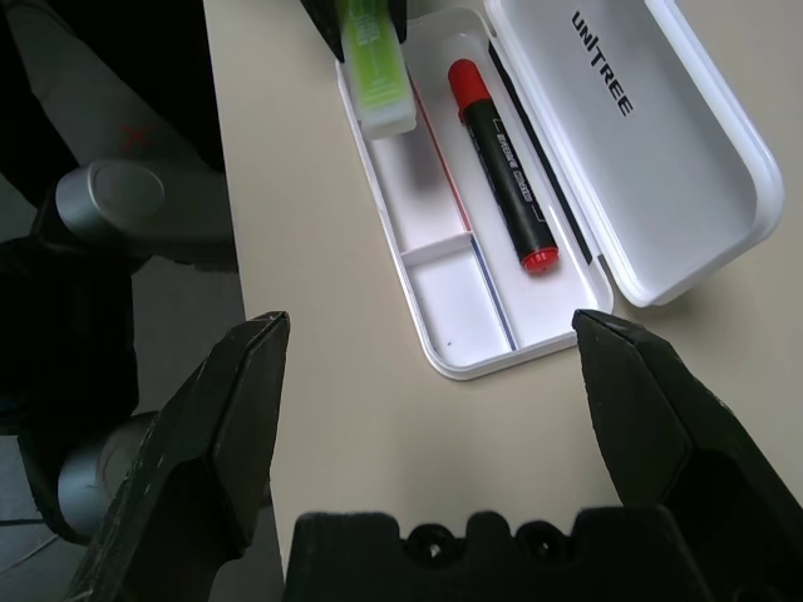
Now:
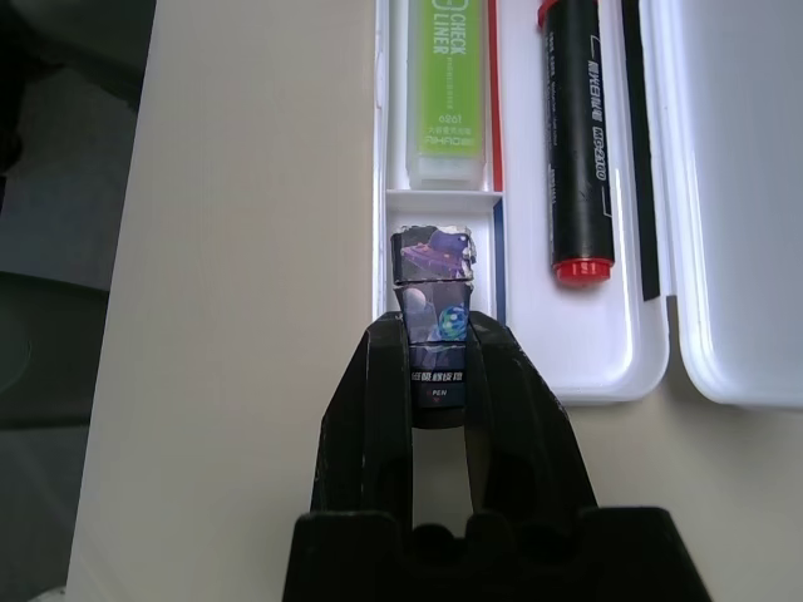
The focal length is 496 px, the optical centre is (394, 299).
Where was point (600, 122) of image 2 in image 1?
[517, 167]
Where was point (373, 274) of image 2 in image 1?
[410, 308]
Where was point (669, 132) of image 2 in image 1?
[562, 158]
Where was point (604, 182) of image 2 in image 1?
[532, 202]
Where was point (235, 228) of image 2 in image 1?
[316, 310]
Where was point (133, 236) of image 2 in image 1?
hidden
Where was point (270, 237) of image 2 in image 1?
[339, 308]
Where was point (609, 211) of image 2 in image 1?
[542, 217]
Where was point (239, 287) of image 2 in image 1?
[330, 344]
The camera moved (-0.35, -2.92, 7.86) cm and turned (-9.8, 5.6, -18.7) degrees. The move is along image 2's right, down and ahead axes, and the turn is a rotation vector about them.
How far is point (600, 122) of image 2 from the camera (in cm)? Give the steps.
Match in image 1: (517, 167)
Lens distortion: small
Without the rotation = (517, 167) rotated by (9.8, -5.6, 18.7) degrees = (523, 118)
Disparity in x = 523 − 600 = -77 px
Pixels from centre = 523 − 394 = 129 px
Depth = (focal length × move right − pixels from centre × move ahead) / disparity = (496 × (-0.35) − 129 × 7.86) / (-77) = (-173.6 − 1013.94) / (-77) = -1187.54 / (-77) = 15.4 cm
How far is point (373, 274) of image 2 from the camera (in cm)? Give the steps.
Match in image 1: (410, 308)
Lens distortion: small
Without the rotation = (410, 308) rotated by (9.8, -5.6, 18.7) degrees = (372, 221)
Disparity in y = 221 − 274 = -53 px
Pixels from centre = 221 − 299 = -78 px
Depth = (focal length × move down − pixels from centre × move ahead) / disparity = (496 × (-2.92) − (-78) × 7.86) / (-53) = (-1448.32 − (-613.08)) / (-53) = -835.24 / (-53) = 15.8 cm
